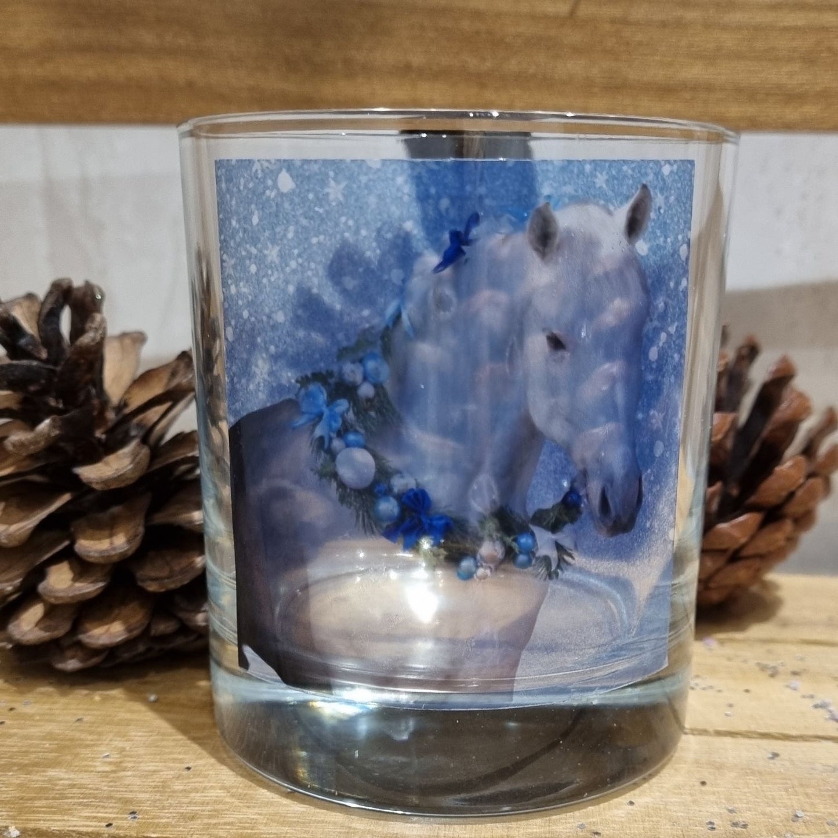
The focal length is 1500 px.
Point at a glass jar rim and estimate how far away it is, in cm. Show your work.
Position in the image: (450, 125)
Edge pixels: (182, 125), (735, 133)
Span in pixels = √((735 − 182)² + (133 − 125)²) = 553 px
Real span ≈ 7.7 cm
Depth = focal length × real span ÷ span in pixels = 1500 × 7.7 ÷ 553 = 20.9 cm
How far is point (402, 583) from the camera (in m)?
0.225
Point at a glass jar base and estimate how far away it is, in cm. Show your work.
Position in the image: (451, 747)
Edge pixels: (226, 740), (672, 750)
Span in pixels = √((672 − 226)² + (750 − 740)²) = 446 px
Real span ≈ 6.6 cm
Depth = focal length × real span ÷ span in pixels = 1500 × 6.6 ÷ 446 = 22.2 cm
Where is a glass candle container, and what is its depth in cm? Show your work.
Position in the image: (452, 442)
Edge pixels: (446, 815), (457, 116)
Span in pixels = √((457 − 446)² + (815 − 116)²) = 699 px
Real span ≈ 10.1 cm
Depth = focal length × real span ÷ span in pixels = 1500 × 10.1 ÷ 699 = 21.7 cm
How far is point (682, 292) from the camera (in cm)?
22.2
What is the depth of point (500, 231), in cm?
20.6
